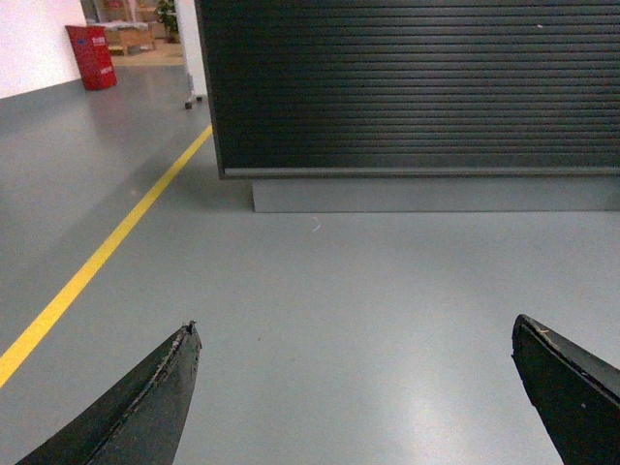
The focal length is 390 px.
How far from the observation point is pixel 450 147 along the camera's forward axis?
3.812ft

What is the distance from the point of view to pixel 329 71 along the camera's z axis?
1.061 metres

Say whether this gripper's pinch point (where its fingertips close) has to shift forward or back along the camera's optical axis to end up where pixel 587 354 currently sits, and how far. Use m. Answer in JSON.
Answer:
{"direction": "back", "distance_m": 0.020}

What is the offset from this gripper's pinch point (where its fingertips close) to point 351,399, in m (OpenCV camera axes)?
(0.050, 0.273, 0.615)

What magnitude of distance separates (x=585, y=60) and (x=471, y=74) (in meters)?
0.309

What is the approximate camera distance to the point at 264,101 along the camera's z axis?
43.46 inches

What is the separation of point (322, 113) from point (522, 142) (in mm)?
605

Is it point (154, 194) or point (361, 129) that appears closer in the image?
point (361, 129)

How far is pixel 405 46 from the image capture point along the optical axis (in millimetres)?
1031

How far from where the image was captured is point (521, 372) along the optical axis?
3.78 inches

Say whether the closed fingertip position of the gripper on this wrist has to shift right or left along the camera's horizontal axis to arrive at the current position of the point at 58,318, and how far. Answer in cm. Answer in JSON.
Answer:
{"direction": "left", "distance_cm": 61.5}

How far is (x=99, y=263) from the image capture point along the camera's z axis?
3.536ft

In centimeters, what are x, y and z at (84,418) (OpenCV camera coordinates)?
(-4.2, 3.2, 6.8)

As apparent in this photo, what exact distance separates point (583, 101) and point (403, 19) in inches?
22.58

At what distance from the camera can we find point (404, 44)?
3.371 ft

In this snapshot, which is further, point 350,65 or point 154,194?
point 154,194

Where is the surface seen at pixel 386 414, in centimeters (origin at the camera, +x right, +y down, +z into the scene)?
(11.9, 31.2, 69.1)

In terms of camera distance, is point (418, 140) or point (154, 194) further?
point (154, 194)

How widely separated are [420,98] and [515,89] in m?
0.267

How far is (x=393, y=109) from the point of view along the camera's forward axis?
110.9cm

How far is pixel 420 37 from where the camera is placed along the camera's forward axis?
1.020 meters

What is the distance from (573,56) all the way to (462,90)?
29.9 centimetres

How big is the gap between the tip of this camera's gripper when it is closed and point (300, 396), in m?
0.675

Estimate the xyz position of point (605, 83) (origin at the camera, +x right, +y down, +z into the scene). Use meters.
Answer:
(0.801, -0.438, 1.078)

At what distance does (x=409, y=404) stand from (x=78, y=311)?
0.776 m
